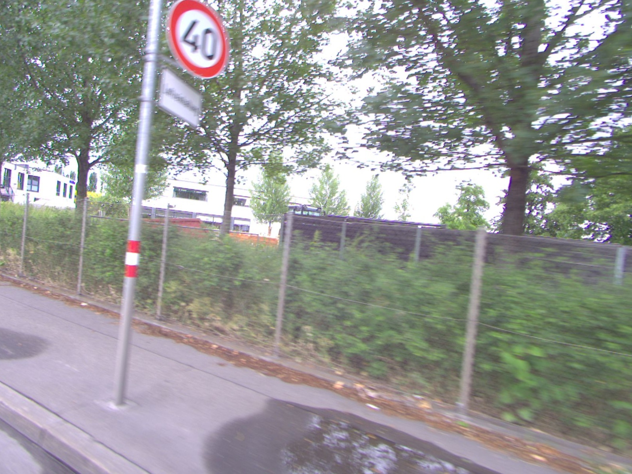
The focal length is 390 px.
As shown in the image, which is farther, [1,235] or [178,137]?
[1,235]

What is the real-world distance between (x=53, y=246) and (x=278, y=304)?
477 cm

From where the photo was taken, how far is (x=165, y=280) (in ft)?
17.7

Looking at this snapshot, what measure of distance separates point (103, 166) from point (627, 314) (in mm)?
12086

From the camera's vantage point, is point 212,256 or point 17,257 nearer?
point 212,256

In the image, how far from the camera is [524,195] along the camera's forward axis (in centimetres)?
524

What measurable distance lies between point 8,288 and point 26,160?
389cm

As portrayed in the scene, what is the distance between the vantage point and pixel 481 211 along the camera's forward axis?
59091 millimetres

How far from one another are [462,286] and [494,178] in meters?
5.00

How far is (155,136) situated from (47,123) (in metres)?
3.87

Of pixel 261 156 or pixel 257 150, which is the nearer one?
pixel 261 156

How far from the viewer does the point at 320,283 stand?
431 centimetres

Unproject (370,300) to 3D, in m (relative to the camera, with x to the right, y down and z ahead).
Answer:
(0.58, 0.66, 4.20)

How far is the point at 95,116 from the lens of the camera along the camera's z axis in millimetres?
8353

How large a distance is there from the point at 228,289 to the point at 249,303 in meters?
0.92

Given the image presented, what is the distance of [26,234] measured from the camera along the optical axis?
7263 millimetres

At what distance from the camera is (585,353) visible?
10.2 ft

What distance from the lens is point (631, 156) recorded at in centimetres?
335

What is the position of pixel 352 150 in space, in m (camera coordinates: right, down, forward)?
(0.42, -0.98, 4.64)

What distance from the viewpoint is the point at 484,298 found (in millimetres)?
3598

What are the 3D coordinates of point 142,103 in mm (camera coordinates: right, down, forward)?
(-1301, -960, 2883)

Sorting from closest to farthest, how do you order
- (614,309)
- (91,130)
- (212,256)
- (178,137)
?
(614,309) → (212,256) → (178,137) → (91,130)

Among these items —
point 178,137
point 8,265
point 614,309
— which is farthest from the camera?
point 8,265
